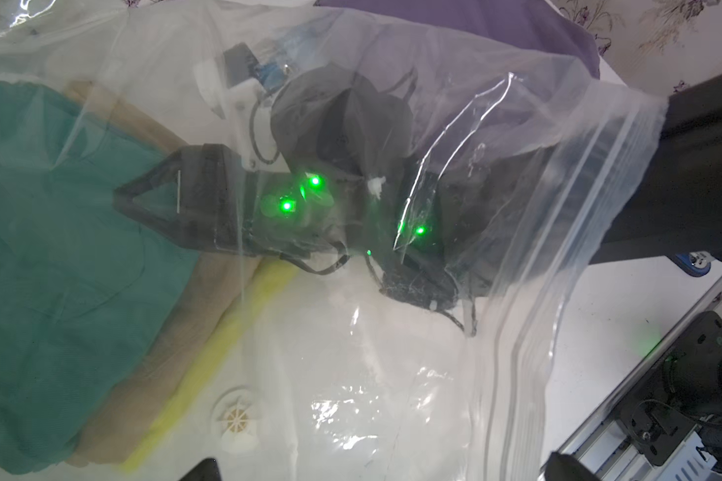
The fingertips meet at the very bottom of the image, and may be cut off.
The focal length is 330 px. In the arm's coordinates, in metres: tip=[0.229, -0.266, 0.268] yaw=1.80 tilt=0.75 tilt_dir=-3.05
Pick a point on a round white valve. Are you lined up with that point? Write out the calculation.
Round white valve: pixel (237, 422)
Going straight down, the gripper lands at: (357, 407)
Error right in the picture ≈ -0.117 m
Error up in the picture ≈ -0.011 m
Picture right, in the arm's axes = (cos(yaw), sin(yaw)) = (cos(1.80), sin(1.80)) = (-0.227, 0.974)
Picture up, in the arm's axes = (-sin(yaw), cos(yaw)) = (-0.974, -0.227)
Move = error right · picture right + error up · picture up = -0.117 · (-0.227, 0.974) + (-0.011) · (-0.974, -0.227) = (0.037, -0.111) m
Target = tip + move = (0.229, -0.266) + (0.037, -0.111) = (0.266, -0.377) m
Length of the move = √(0.037² + (-0.111)²) = 0.117 m
Lined up (within 0.02 m)? 0.117 ≥ 0.02, so no
